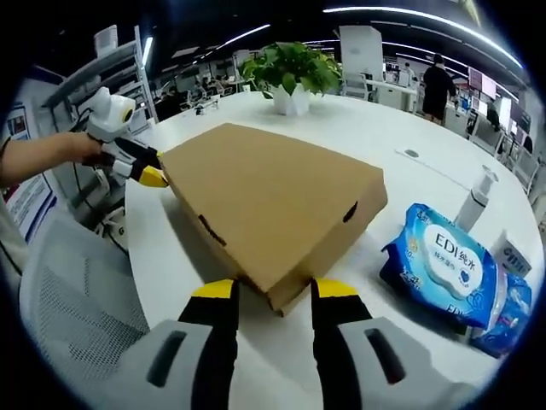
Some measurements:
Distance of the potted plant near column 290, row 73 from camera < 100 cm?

yes

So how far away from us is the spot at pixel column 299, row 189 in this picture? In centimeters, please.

14.5

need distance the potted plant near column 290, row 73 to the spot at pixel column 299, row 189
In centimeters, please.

52.6

